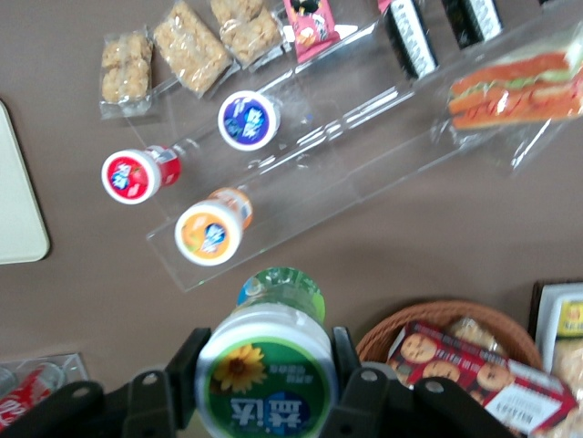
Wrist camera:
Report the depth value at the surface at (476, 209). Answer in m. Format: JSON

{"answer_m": 0.511}

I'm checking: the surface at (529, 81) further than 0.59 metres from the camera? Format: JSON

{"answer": false}

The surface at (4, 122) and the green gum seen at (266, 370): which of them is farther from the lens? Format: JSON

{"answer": "surface at (4, 122)"}

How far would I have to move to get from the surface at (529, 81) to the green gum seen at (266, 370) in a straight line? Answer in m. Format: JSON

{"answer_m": 0.272}

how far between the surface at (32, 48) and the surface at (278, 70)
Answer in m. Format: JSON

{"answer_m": 0.350}

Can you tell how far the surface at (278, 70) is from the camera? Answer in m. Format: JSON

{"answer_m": 0.475}

